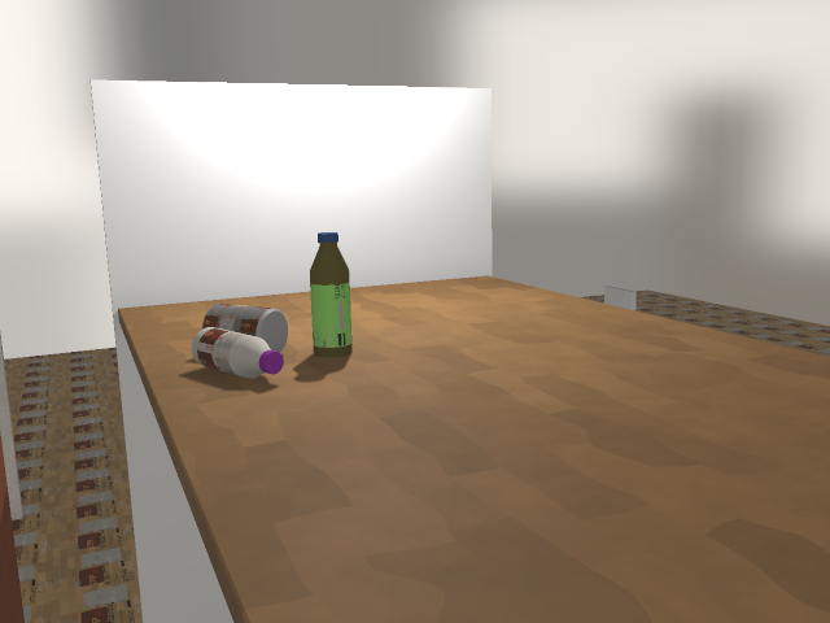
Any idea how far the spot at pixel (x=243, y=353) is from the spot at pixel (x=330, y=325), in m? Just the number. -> 0.161
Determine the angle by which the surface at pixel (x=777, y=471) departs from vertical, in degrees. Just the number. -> 90
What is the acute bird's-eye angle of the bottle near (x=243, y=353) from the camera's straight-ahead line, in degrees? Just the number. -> 47
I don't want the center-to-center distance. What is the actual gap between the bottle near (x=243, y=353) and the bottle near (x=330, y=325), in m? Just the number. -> 0.103
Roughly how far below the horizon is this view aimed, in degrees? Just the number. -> 11
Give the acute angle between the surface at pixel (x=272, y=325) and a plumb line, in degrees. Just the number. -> 0
